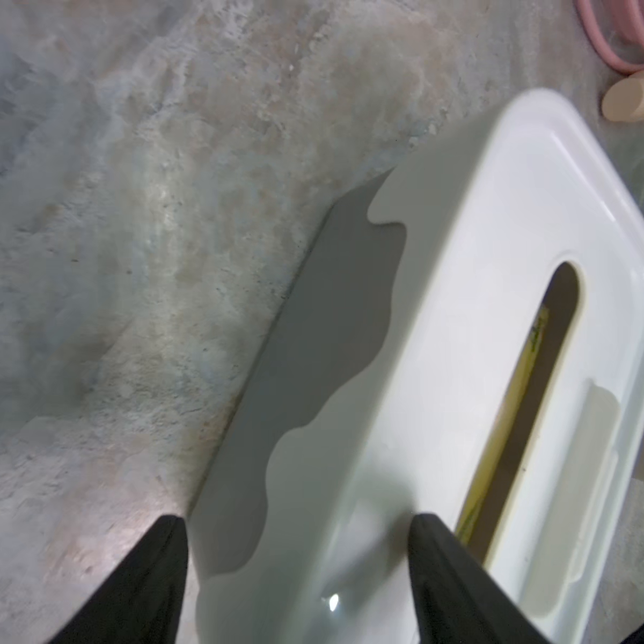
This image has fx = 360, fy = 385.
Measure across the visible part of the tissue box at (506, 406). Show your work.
Actual size ≈ 15.8 cm
Opposite edges: (269, 334), (639, 447)
Size in pixels = √((639 − 269)² + (447 − 334)²) = 387 px
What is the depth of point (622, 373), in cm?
14.8
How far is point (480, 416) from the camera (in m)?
0.107
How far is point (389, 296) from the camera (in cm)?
10.5
